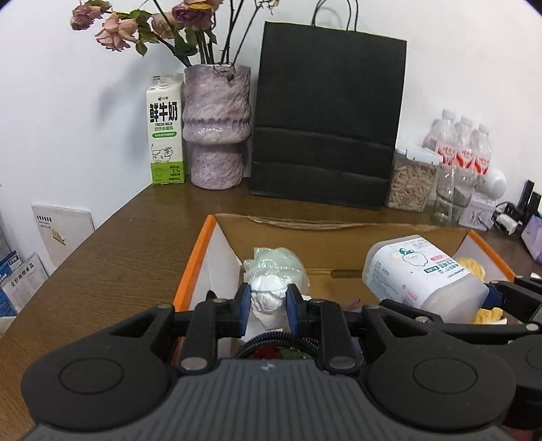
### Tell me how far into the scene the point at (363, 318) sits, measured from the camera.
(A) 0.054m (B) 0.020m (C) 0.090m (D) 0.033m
(C)

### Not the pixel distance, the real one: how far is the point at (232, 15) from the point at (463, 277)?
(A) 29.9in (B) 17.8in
(B)

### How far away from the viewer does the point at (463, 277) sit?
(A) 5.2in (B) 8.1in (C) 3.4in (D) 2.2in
(A)

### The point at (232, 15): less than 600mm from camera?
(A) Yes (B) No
(A)

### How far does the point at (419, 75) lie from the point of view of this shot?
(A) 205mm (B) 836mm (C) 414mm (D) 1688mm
(C)

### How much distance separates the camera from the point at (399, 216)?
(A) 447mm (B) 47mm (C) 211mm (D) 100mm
(A)

